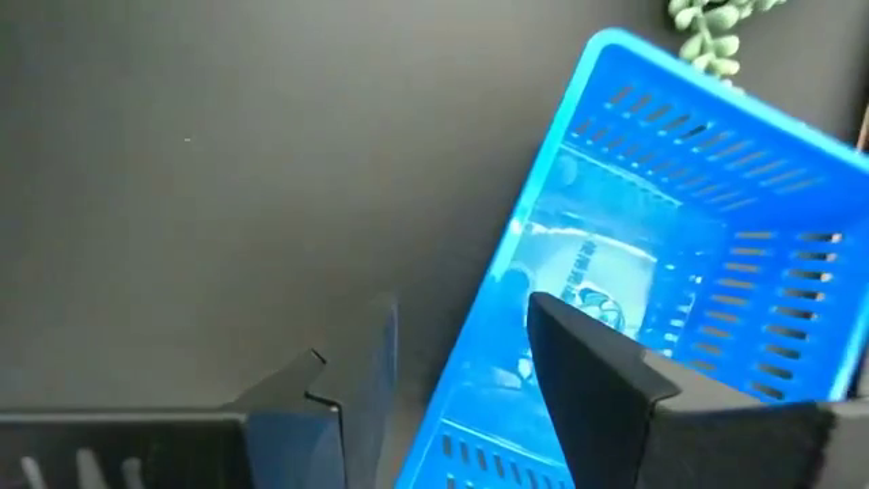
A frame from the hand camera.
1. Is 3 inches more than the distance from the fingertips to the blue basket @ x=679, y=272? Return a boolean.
False
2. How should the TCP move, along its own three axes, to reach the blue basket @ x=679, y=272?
3.8 inches to the right, 0.8 inches down, 3.0 inches forward
